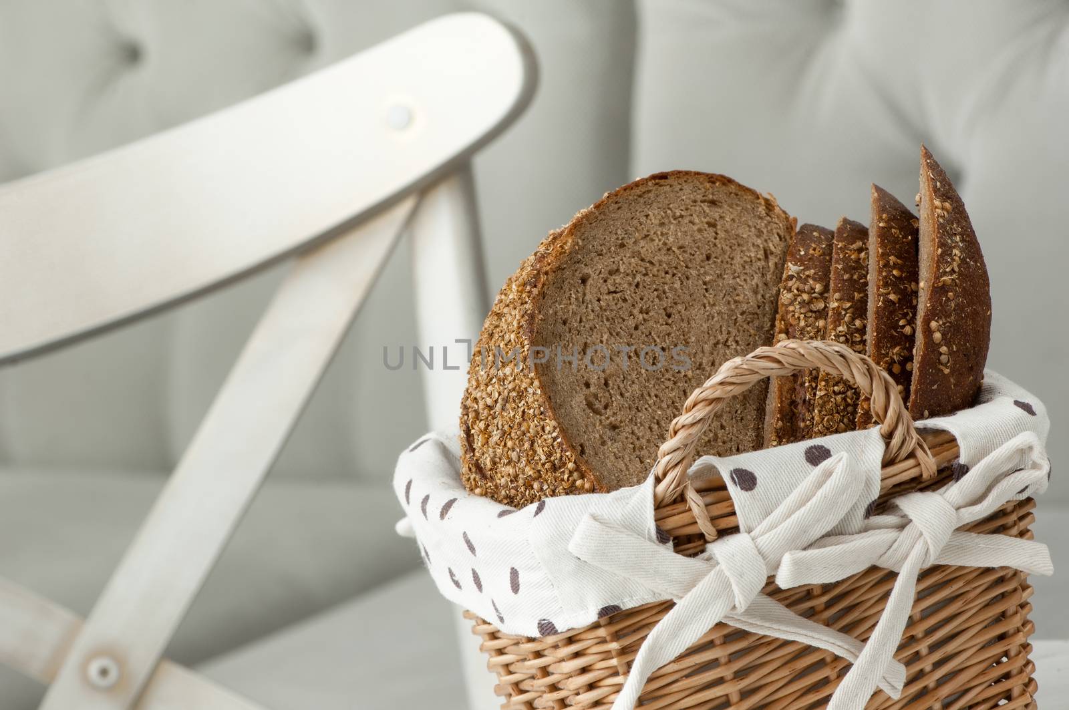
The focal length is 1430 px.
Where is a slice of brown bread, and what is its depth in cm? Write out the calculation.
Location: (631, 312)
Opposite edges: (474, 489), (759, 197)
Span in the image = √((759 - 474)² + (489 - 197)²) = 408 px
Physical span ≈ 16.7 cm
Distance from the camera = focal length · physical span / span in the image = 1430 · 16.7 / 408 = 58.5 cm
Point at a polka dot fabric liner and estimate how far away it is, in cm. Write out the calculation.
Location: (543, 530)
Opposite edges: (425, 562), (1045, 423)
Span in the image = √((1045 - 425)² + (562 - 423)²) = 635 px
Physical span ≈ 21.4 cm
Distance from the camera = focal length · physical span / span in the image = 1430 · 21.4 / 635 = 48.2 cm
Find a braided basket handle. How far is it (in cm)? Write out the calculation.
Location: (775, 368)
Opposite edges: (657, 451), (895, 385)
Span in the image = √((895 - 657)² + (451 - 385)²) = 247 px
Physical span ≈ 8.0 cm
Distance from the camera = focal length · physical span / span in the image = 1430 · 8.0 / 247 = 46.3 cm
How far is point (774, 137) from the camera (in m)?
0.87
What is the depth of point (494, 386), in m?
0.56
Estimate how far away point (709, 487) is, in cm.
47.1
